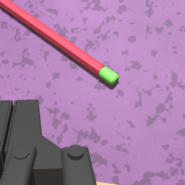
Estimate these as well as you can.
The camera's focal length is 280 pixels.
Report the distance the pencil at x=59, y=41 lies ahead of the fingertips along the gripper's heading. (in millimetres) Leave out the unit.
72
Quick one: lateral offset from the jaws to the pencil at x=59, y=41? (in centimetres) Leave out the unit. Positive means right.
1.8
